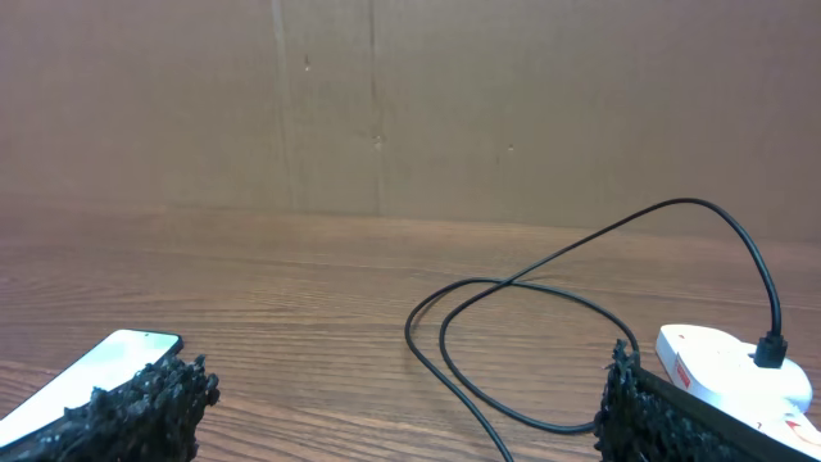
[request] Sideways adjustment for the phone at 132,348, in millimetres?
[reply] 250 mm to the left, more or less.
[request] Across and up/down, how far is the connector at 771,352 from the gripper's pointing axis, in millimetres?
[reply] Move 232 mm to the right and 110 mm down.
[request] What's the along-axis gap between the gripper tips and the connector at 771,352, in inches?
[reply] Around 5.4 in to go.
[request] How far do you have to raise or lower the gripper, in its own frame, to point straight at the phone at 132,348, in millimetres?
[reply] The up/down move of the end effector in its own frame that lines it up with the phone at 132,348 is 183 mm down.
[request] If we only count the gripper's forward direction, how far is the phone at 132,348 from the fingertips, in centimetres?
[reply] Estimated 22.2 cm.
